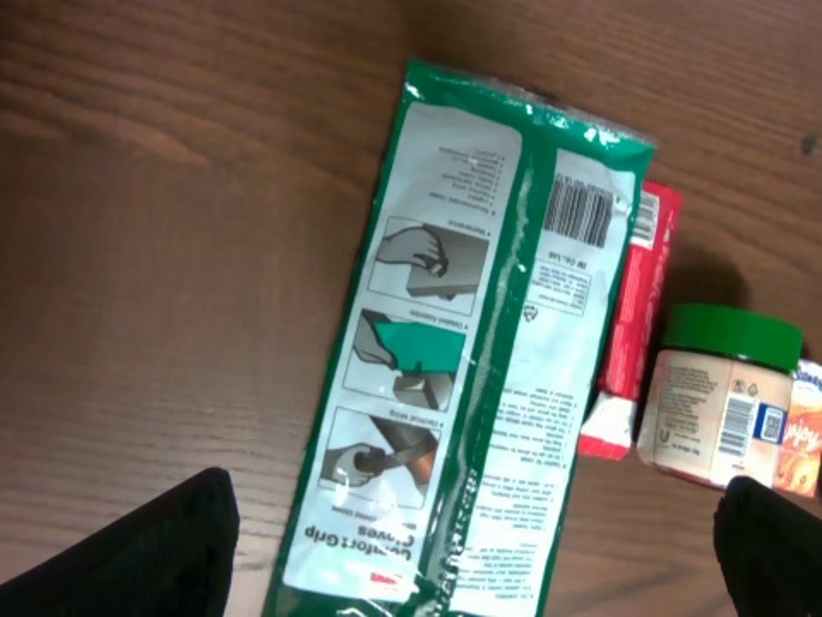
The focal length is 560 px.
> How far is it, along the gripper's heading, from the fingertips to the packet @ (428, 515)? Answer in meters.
0.123 meters
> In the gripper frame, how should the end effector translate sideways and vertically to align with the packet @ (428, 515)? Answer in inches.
1.0 inches to the left and 5.2 inches down
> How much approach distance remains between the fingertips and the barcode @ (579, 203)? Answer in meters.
0.215 meters
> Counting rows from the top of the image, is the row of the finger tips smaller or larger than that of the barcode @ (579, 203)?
Larger
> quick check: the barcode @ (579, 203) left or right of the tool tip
Right
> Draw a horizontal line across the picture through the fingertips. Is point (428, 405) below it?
No
